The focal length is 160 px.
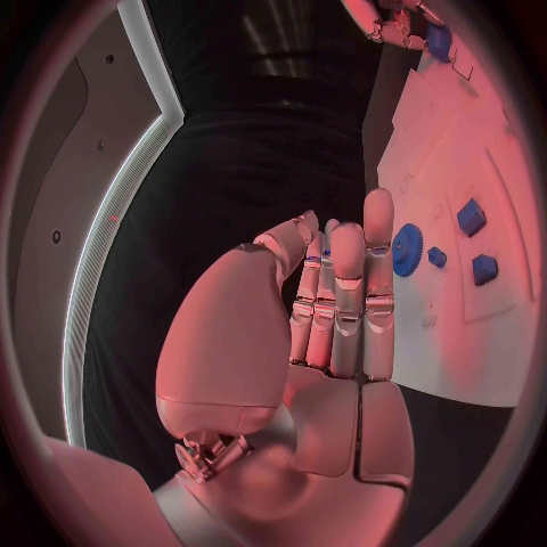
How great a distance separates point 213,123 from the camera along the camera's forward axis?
1.05 m

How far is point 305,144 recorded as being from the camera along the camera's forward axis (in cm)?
86.6

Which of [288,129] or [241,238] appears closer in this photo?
[241,238]

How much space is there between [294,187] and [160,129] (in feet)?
4.59

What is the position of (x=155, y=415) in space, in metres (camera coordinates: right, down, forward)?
(-0.553, 0.525, 0.466)

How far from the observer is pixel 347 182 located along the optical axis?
755 mm

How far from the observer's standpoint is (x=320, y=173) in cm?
77.9

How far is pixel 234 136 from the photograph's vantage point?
37.23 inches

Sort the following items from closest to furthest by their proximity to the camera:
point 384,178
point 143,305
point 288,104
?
point 384,178
point 143,305
point 288,104

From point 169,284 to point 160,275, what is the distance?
0.09 meters

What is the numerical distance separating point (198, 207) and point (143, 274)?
0.45m

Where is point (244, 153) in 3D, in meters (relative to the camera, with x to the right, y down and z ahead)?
(-0.198, -0.615, 0.867)

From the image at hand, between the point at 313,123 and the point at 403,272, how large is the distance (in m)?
1.21

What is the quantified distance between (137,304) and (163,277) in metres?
0.23

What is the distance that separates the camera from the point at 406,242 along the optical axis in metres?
0.15

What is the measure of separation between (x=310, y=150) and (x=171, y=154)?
3.725 feet

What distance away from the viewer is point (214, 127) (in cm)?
102.7

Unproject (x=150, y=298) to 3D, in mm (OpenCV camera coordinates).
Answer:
(-650, 103, 651)

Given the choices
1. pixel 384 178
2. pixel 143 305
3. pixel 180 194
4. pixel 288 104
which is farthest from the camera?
pixel 288 104

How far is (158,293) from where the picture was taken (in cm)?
65.3

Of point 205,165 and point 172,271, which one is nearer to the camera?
point 172,271

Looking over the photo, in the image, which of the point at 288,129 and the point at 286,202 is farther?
the point at 288,129

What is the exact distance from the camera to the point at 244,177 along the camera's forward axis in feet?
2.62
